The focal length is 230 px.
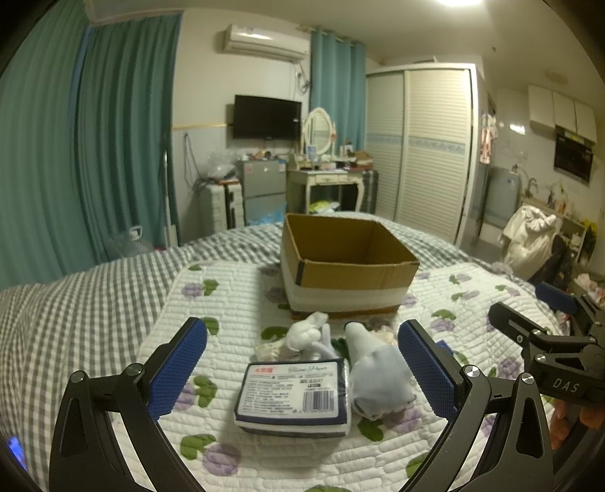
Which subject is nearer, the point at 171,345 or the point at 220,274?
the point at 171,345

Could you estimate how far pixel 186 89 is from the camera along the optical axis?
4.810 feet

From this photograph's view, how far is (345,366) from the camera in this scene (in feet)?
0.727

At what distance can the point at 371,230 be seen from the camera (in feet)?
1.687

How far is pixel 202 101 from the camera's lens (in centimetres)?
159.7

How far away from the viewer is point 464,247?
82.23 inches

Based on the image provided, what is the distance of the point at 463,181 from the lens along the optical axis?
176.8 centimetres

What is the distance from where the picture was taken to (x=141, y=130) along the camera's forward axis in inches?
56.38

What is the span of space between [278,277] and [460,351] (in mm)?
358

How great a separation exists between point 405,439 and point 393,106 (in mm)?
2920

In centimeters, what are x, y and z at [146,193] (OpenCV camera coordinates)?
(-135.7, -53.2, 168.0)

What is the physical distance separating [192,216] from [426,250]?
1.937 metres

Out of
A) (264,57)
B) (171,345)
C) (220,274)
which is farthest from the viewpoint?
(264,57)

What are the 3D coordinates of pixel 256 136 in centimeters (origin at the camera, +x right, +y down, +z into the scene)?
(-41.8, -110.2, 195.1)

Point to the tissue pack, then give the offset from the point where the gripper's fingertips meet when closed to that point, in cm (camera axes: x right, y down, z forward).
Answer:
[291,397], offset (-0.9, 10.5, 6.5)

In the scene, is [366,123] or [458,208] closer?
[458,208]

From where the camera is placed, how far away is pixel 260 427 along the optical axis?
0.176m

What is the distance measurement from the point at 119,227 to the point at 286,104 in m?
1.958
